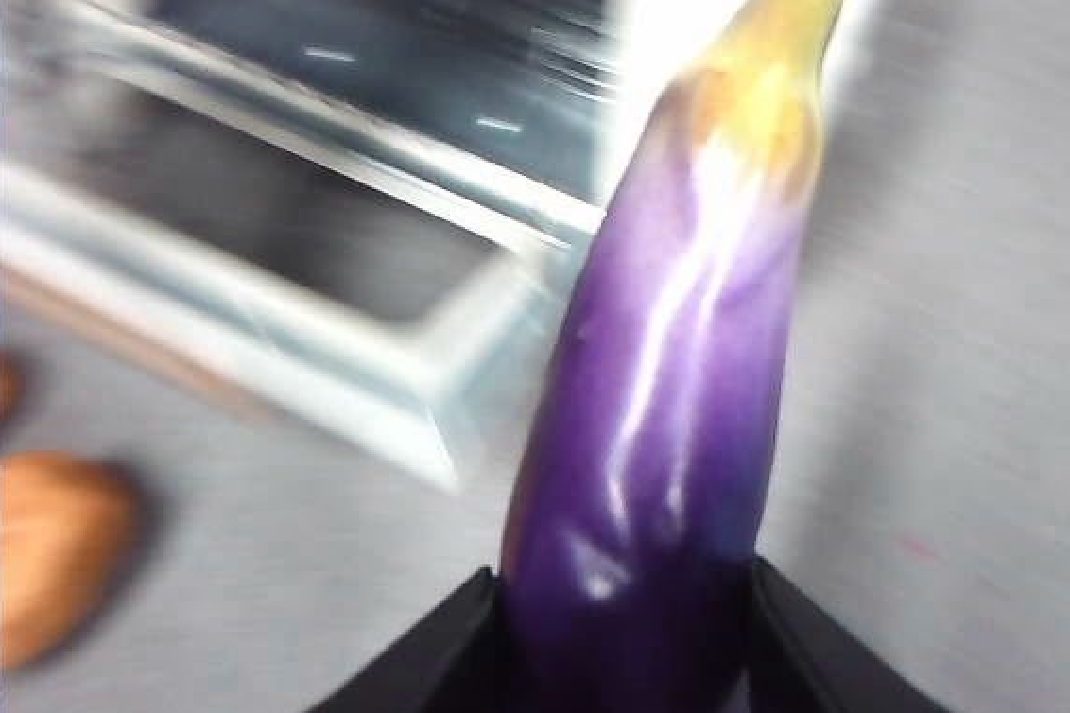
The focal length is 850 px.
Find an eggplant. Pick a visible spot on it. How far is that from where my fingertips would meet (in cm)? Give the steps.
Where the fingertips would meet: at (623, 591), depth ≈ 12.3 cm
Eggplant: at (649, 483), depth ≈ 9.8 cm
Forward = object depth - fingertip depth = 9.8 - 12.3 = -2.5 cm
Right of the fingertips ≈ 0.3 cm
Down from the fingertips ≈ -1.9 cm
Total distance = sqrt(forward^2 + right^2 + down^2) = sqrt((-2.5)^2 + 0.3^2 + (-1.9)^2) = 3.2 cm
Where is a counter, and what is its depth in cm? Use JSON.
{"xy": [999, 407], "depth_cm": 43.2}
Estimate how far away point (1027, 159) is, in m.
0.514
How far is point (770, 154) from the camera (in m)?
0.105
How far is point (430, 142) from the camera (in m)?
0.402
